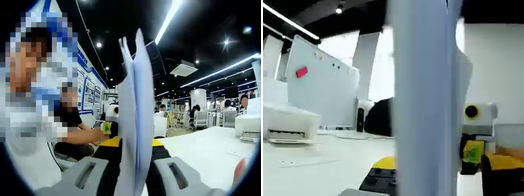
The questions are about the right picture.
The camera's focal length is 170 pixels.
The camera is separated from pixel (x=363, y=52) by 12.0 feet.
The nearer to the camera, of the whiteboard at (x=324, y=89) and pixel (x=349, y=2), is the whiteboard at (x=324, y=89).
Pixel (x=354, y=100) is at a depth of 5.7 feet.
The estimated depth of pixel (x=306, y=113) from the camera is 2.6 feet.
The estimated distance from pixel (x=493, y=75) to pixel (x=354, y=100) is 6.9 feet.
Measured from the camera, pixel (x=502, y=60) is 7.3 feet away.
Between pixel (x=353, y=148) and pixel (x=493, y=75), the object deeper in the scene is pixel (x=493, y=75).
